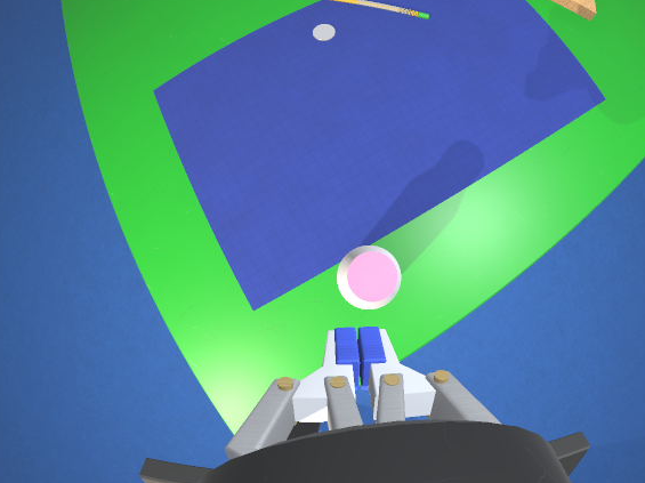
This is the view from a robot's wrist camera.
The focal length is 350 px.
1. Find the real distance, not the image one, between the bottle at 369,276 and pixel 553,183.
26.0cm.
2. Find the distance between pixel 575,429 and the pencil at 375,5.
149.2cm.
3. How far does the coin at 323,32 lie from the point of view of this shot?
35.4cm.
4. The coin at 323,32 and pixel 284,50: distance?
5.0cm.
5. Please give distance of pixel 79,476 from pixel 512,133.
193.9cm.
